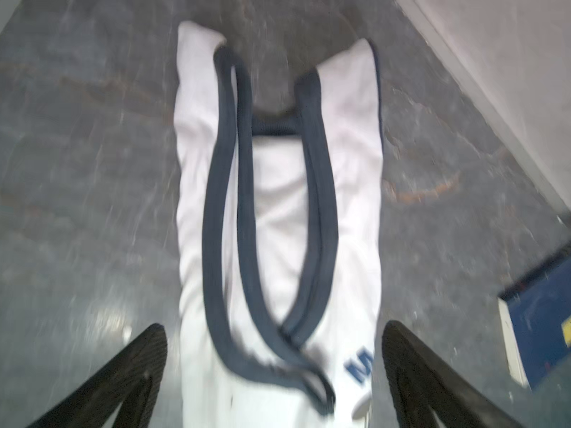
Give me the depth of pixel (396, 309). Answer in inches. Number only.

10.2

Give the depth of pixel (450, 15) relative to the camera. Answer in inches. Number only.

8.4

Where along the depth axis is pixel (171, 37), counting from the camera, in inches? Number only.

5.9

Pixel (171, 20) is how far from the camera, in inches? Number only.

5.8

Between pixel (555, 390) and pixel (95, 37), what's closest to the camera?

pixel (95, 37)

Is pixel (222, 32) less than 4 in out from the lens? Write 1 for yes and 0 for no.

0

